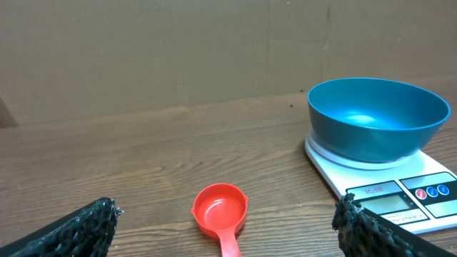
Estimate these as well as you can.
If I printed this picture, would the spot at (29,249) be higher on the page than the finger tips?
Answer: No.
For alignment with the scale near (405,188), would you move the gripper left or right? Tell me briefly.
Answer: The scale? right.
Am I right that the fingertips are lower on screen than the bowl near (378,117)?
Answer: Yes.
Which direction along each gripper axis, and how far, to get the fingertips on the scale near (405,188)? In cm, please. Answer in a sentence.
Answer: Shift 21.6cm to the right, 11.7cm down and 15.1cm forward.
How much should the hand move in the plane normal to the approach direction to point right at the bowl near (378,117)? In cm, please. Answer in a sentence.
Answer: Aligning the claw with the bowl near (378,117) in the end effector's frame takes 24.3cm to the right and 7.6cm down.
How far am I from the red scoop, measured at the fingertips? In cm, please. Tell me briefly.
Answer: Something like 21.2cm.
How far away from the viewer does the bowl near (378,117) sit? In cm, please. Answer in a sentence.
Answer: It's roughly 37.5cm from the lens.
